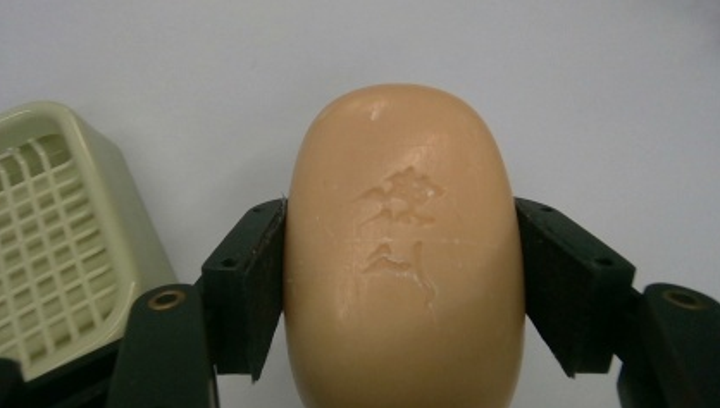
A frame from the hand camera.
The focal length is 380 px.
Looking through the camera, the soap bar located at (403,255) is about 7.4 cm away.
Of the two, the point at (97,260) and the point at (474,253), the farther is the point at (97,260).
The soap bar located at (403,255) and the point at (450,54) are 18.3 cm apart.
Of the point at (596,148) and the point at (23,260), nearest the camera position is the point at (23,260).
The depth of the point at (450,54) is 22.1 cm.
